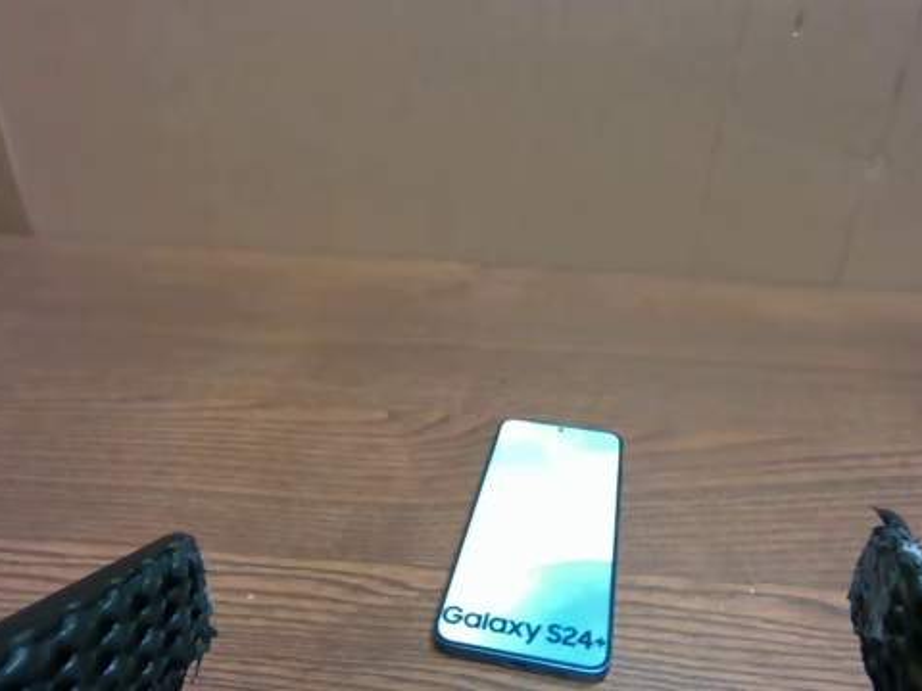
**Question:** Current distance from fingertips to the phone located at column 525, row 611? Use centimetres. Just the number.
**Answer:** 19.4

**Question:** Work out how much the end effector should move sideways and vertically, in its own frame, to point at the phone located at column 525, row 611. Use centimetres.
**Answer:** right 0.6, then down 15.0

